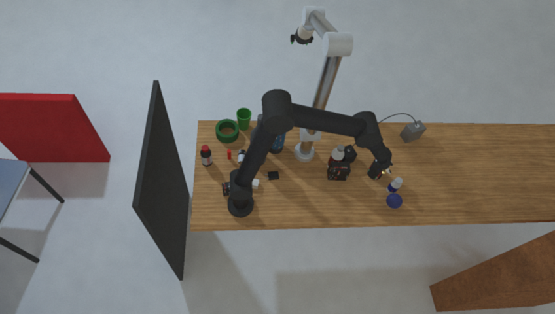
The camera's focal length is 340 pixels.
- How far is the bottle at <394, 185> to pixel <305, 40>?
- About 2.4 ft
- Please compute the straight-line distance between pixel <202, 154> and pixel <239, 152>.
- About 0.6 ft
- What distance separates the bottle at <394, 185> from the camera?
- About 4.8 ft
